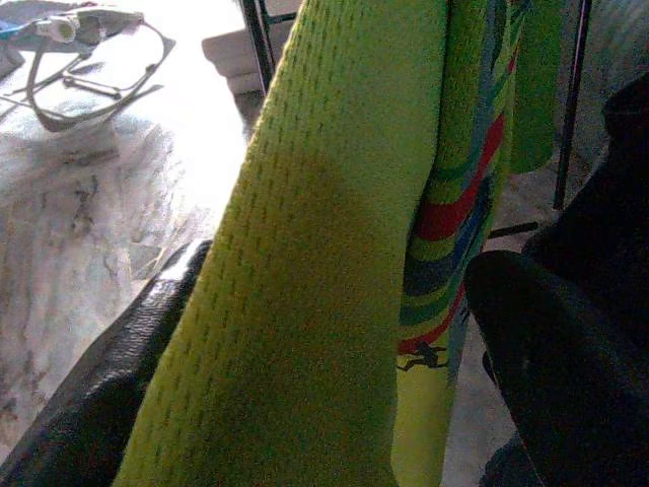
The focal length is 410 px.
Please tell me the depth of pixel (x=312, y=74) as seen from the camera. (Unit: mm) The camera is 62 mm from pixel (x=312, y=74).
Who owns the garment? I can't tell from the photo who owns it.
I want to know how far pixel (x=149, y=119) is from the camera. (Unit: mm) I'd estimate 1292 mm.
Pick the nearer of pixel (x=445, y=304) and the lime shirt located at (x=305, y=264). The lime shirt located at (x=305, y=264) is nearer the lens.
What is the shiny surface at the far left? Floor
Depth difference? pixel (x=87, y=314) vs. pixel (x=326, y=250). (Unit: mm) The gap is 815 mm.
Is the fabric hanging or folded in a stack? Hanging down
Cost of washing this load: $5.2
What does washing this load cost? Washing this load costs $5.2.
